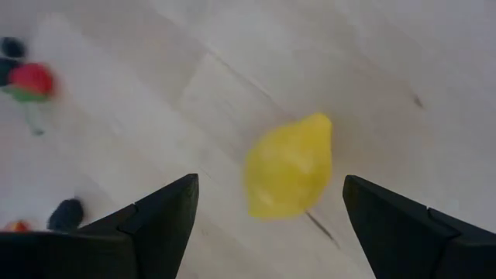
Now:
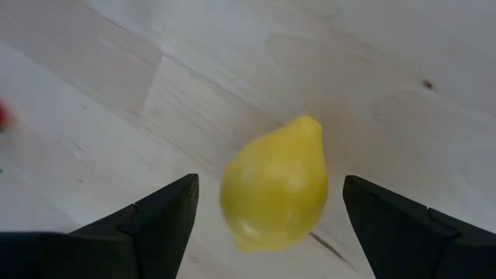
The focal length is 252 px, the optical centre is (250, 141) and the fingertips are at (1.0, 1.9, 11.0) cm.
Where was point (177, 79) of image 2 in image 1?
[216, 74]
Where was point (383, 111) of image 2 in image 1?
[380, 120]
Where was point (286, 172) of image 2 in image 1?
[298, 157]
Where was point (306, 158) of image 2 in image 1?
[316, 146]
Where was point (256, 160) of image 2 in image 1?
[274, 146]
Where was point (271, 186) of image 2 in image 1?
[285, 167]
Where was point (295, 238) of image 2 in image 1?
[298, 209]
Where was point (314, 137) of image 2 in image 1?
[325, 131]
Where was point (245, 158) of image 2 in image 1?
[265, 143]
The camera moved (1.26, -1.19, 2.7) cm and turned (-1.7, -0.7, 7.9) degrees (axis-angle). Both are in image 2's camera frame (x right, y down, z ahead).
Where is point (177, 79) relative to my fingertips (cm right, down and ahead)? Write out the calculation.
Match in image 1: (216, 74)
Lens distortion: small
Corrected for the turn = (216, 74) rotated by (1.7, 0.7, -7.9) degrees = (209, 71)
Disparity in x = 209 - 177 = 32 px
Pixels from centre = 209 - 250 = -41 px
Depth = (focal length × move right - pixels from centre × move ahead) / disparity = (252 × 1.26 - (-41) × 2.7) / 32 = (317.52 - (-110.7)) / 32 = 428.22 / 32 = 13.4 cm
Right of the camera = (x - centre x) × depth / focal length = (177 - 250) × 13.4 / 252 = -3.9 cm
Down from the camera = (y - centre y) × depth / focal length = (79 - 141) × 13.4 / 252 = -3.3 cm
Offset = (right, down, depth) - fingertips = (-3.9, -3.3, 13.4) - (1.0, 1.9, 11.0) = (-4.9, -5.2, 2.4) cm
Is that point where the fingertips would close? no
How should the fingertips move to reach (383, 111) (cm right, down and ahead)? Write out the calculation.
Match in image 1: (380, 120)
Lens distortion: small
Corrected for the turn = (380, 120) rotated by (1.7, 0.7, -7.9) degrees = (380, 94)
Disparity in y = 94 - 111 = -17 px
Pixels from centre = 94 - 141 = -47 px
Depth = (focal length × move down - pixels from centre × move ahead) / disparity = (252 × (-1.19) - (-47) × 2.7) / (-17) = (-299.88 - (-126.9)) / (-17) = -172.98 / (-17) = 10.2 cm
Right of the camera = (x - centre x) × depth / focal length = (383 - 250) × 10.2 / 252 = 5.4 cm
Down from the camera = (y - centre y) × depth / focal length = (111 - 141) × 10.2 / 252 = -1.2 cm
Offset = (right, down, depth) - fingertips = (5.4, -1.2, 10.2) - (1.0, 1.9, 11.0) = (4.4, -3.1, -0.8) cm
Is that point where the fingertips would close? no
